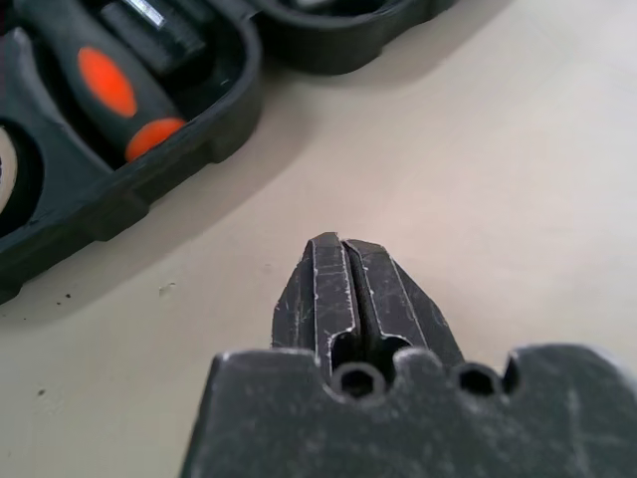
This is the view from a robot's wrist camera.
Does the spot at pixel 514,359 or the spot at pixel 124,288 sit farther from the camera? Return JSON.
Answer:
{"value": "spot at pixel 124,288"}
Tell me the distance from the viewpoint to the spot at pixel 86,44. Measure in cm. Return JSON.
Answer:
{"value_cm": 13.1}
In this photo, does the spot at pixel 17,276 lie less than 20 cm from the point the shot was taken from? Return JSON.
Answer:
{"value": true}
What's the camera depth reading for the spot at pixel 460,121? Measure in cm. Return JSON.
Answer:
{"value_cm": 14.4}
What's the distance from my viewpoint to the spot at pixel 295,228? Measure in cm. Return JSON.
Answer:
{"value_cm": 12.9}
